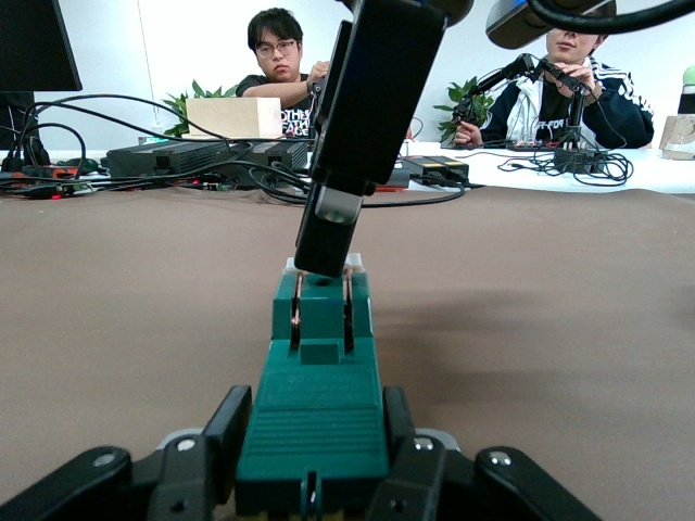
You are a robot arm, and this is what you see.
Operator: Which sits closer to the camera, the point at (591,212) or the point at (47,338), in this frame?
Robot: The point at (47,338).
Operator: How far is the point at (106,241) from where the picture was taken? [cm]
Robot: 40.2cm.
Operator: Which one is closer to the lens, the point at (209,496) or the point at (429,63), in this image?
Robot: The point at (209,496).
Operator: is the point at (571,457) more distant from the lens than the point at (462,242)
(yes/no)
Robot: No.
